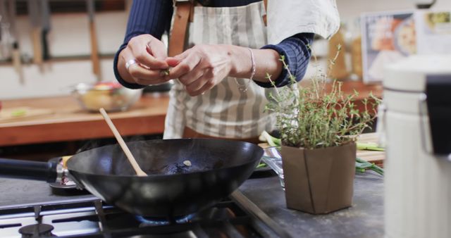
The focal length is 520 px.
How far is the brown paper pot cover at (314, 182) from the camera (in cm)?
82.2
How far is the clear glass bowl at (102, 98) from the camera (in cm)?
210.9
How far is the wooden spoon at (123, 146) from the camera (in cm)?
88.1
